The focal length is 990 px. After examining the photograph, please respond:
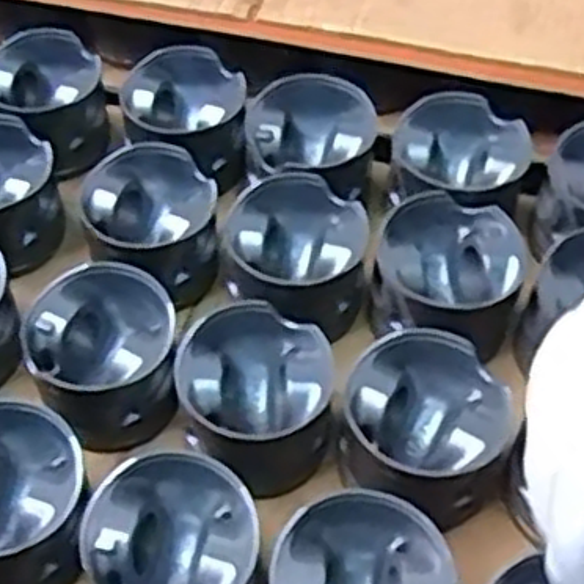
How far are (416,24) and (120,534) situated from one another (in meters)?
0.408

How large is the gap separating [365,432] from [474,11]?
0.327 m

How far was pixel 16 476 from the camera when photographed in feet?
1.821

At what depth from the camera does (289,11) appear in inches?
28.05

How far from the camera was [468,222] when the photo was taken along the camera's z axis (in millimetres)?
635

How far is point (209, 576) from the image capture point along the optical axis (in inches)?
19.33

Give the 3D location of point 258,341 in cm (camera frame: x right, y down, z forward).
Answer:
(-2.1, 2.9, 59.6)

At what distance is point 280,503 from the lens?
58.8 centimetres

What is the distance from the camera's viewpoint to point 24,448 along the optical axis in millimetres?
553

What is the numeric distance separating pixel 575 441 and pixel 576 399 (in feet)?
0.058

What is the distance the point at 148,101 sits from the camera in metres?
0.692

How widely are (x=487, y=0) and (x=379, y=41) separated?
0.086m

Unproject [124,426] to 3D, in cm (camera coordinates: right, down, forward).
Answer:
(-9.9, 7.8, 57.8)

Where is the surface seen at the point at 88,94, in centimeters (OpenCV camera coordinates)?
(-14.5, -14.1, 68.6)

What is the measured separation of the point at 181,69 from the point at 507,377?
31.2 cm

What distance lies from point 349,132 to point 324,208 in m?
0.063

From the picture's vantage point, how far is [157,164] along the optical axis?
2.181 feet

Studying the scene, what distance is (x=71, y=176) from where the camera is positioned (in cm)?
72.1
